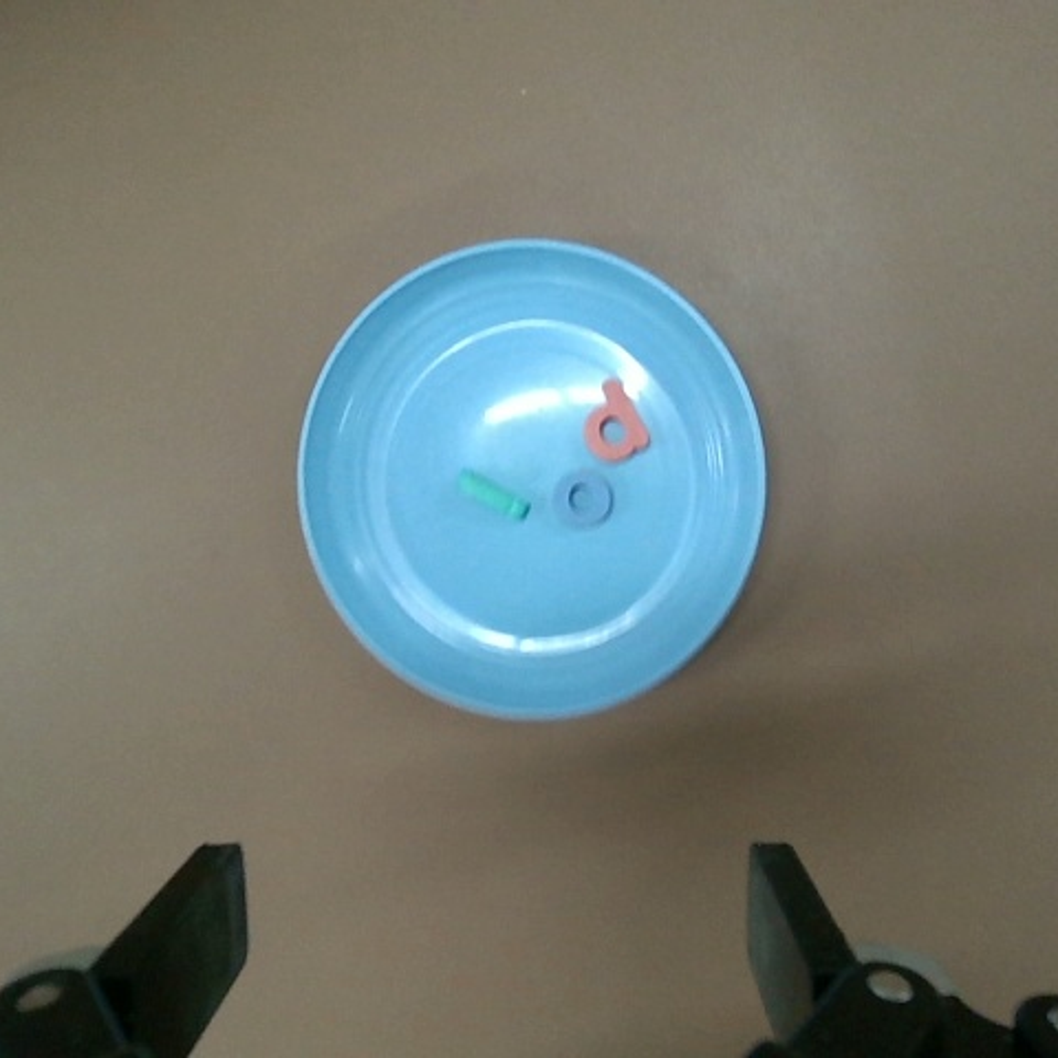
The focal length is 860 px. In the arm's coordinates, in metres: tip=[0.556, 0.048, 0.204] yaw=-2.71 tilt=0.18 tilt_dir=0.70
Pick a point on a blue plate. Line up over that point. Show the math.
Blue plate: pixel (534, 474)
Where the gripper would land: (616, 615)
Offset right in the image ~ -0.036 m
Offset up in the image ~ 0.061 m
Image right, in the arm's axes = (cos(yaw), sin(yaw)) = (cos(-2.71), sin(-2.71)) = (-0.908, -0.418)
Image up, in the arm's axes = (-sin(yaw), cos(yaw)) = (0.418, -0.908)
Move = offset right * image right + offset up * image up = -0.036 * (-0.908, -0.418) + 0.061 * (0.418, -0.908) = (0.058, -0.040) m
New position = tip + move = (0.556, 0.048) + (0.058, -0.040) = (0.614, 0.008) m
Distance to move = sqrt(0.058**2 + (-0.040)**2) = 0.070 m
Lined up to begin with (within 0.02 m)? 0.070 >= 0.02, so no
